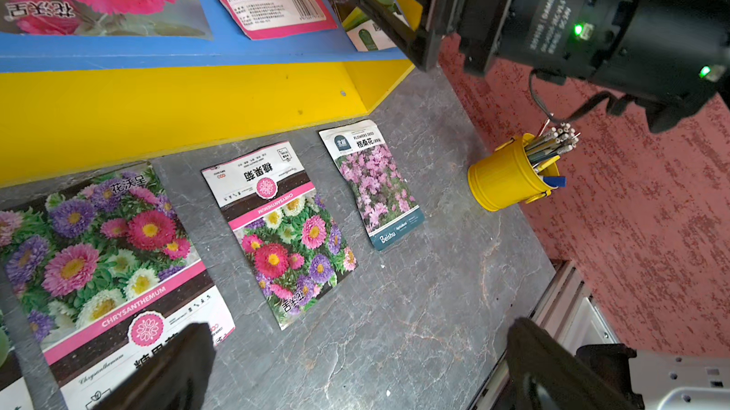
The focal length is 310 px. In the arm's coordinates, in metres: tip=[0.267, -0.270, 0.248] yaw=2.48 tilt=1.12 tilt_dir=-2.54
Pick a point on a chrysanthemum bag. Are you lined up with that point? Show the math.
Chrysanthemum bag: at (102, 249)
Spot straight below the gripper: (212, 357)
Offset right in the image: about -0.102 m
Offset up in the image: about 0.071 m
Image right, in the arm's axes = (cos(yaw), sin(yaw)) = (cos(2.48), sin(2.48)) = (-0.789, 0.614)
Image up, in the arm's axes = (-sin(yaw), cos(yaw)) = (-0.614, -0.789)
Move = offset right * image right + offset up * image up = -0.102 * (-0.789, 0.614) + 0.071 * (-0.614, -0.789) = (0.037, -0.119) m
Target = tip + move = (0.267, -0.270) + (0.037, -0.119) = (0.304, -0.389) m
Distance to move = sqrt(0.037^2 + (-0.119)^2) = 0.125 m
Lined up (within 0.02 m)? 0.125 >= 0.02, so no
